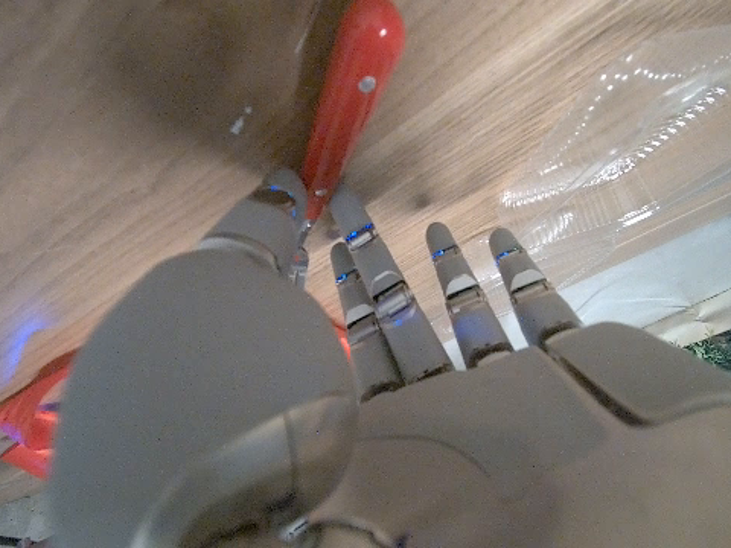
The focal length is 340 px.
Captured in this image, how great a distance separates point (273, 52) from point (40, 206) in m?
0.091

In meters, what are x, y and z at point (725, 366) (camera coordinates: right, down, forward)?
(0.587, 0.138, 0.507)

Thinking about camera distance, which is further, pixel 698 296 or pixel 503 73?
pixel 698 296

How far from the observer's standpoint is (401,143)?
0.471ft

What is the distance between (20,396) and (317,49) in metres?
0.281

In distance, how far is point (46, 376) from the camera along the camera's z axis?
0.225 metres

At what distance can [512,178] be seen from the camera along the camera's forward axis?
0.198 metres

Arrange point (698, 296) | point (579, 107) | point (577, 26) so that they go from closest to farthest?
point (577, 26) → point (579, 107) → point (698, 296)

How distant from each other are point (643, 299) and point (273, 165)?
705 millimetres

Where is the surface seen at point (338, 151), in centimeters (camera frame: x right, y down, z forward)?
(-0.9, -3.8, 11.6)

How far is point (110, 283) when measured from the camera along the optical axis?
0.167 m

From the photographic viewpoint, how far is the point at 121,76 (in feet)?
0.303

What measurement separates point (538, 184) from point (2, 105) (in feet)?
0.760

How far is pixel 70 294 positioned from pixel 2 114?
9.6 centimetres

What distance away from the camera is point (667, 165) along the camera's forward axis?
258 mm

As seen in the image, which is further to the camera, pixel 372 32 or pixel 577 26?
pixel 577 26

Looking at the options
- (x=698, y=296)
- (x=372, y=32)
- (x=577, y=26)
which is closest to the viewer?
(x=372, y=32)

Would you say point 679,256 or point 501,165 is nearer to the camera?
point 501,165

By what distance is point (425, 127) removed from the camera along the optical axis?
0.140 meters

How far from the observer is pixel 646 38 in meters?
0.133

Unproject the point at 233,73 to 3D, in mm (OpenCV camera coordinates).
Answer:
(-37, -52, 100)

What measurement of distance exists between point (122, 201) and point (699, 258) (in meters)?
0.790

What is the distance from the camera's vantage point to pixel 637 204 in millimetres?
232
